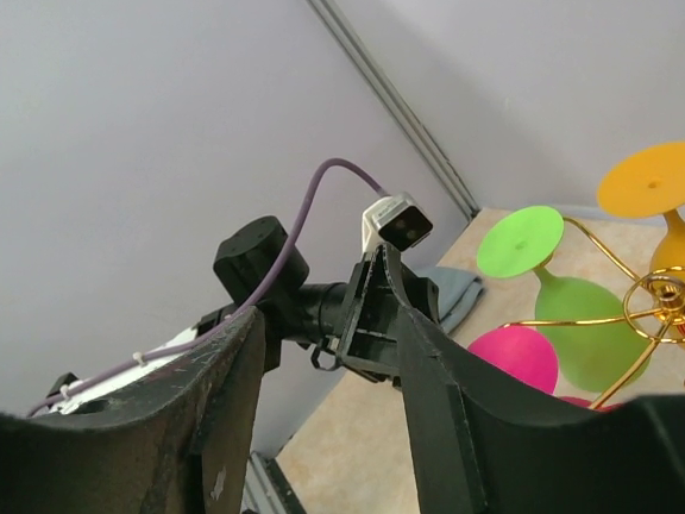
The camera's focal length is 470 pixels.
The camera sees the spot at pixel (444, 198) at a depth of one hundred eight centimetres.
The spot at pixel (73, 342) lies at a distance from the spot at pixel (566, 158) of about ninety centimetres.
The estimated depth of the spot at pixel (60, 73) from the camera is seventy-two centimetres.
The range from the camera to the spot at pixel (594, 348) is thirty-eight centimetres.
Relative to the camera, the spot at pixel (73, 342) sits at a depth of eighty centimetres.
